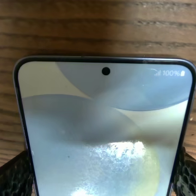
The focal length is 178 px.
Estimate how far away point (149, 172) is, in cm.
9.2
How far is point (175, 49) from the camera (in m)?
0.076
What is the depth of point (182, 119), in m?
0.080
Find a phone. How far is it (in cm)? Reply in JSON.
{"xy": [104, 109], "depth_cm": 7.7}
